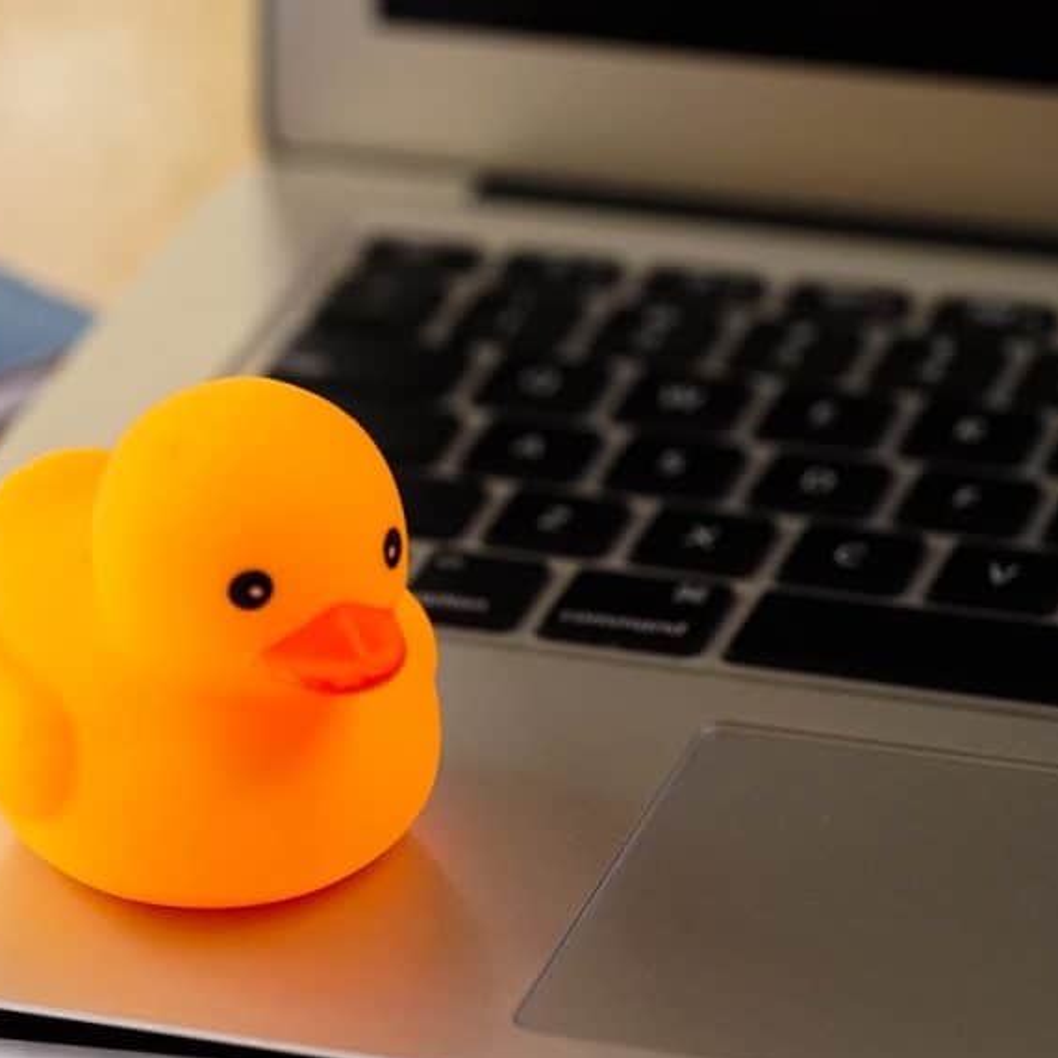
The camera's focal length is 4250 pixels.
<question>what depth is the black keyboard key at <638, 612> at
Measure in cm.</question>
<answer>45.1 cm.</answer>
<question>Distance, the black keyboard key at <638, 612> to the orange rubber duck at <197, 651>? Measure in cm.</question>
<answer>8.4 cm.</answer>
